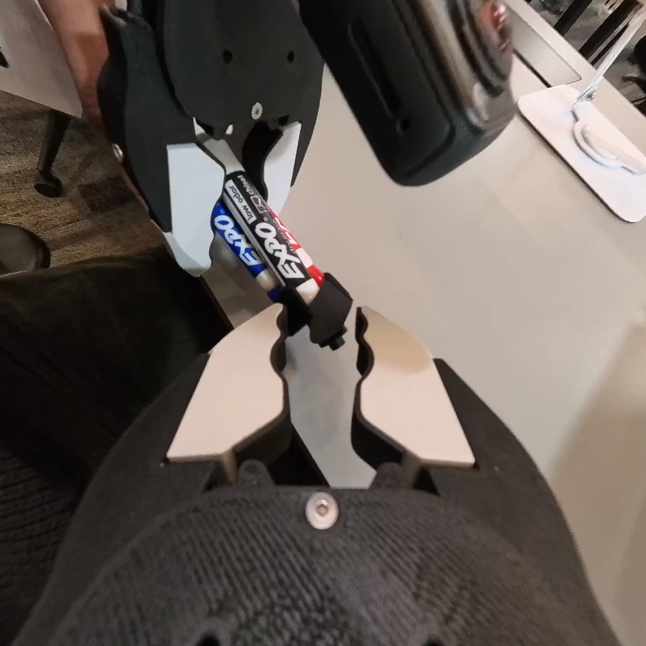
farther one between the cream tabletop located at column 454, row 279 and the black marker located at column 276, row 241: cream tabletop
the white monitor stand located at column 576, row 140 camera depth (inches): 14.5
sensor-to-wrapped black strap located at column 326, row 307 distance (inches): 5.4
camera-to-blue marker located at column 238, row 244 distance (inches): 5.9
3D dist the cream tabletop located at column 454, row 279 to the blue marker located at column 238, row 244 (inches): 7.6
proximity winner the red marker located at column 307, row 258 vs the surface at column 286, row 98: surface at column 286, row 98
camera-to-surface at column 513, row 183 distance (inches): 12.4
distance from camera to the surface at column 303, row 472 (inches): 7.2
